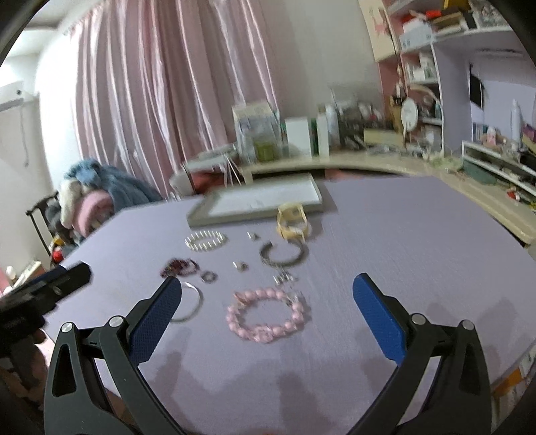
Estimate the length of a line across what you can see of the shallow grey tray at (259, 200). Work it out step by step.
True size ≈ 31.4 cm
Edge pixels: (192, 208), (319, 191)
Apparent size = √((319 - 192)² + (208 - 191)²) = 128 px
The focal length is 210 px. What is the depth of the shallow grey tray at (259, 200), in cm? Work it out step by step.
Depth = focal length · true size / apparent size = 210 · 31.4 / 128 = 51.5 cm
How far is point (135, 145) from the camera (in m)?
1.155
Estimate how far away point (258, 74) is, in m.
1.016
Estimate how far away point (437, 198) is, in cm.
37.3
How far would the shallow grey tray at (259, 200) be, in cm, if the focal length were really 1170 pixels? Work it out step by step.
Depth = focal length · true size / apparent size = 1170 · 31.4 / 128 = 287.0 cm
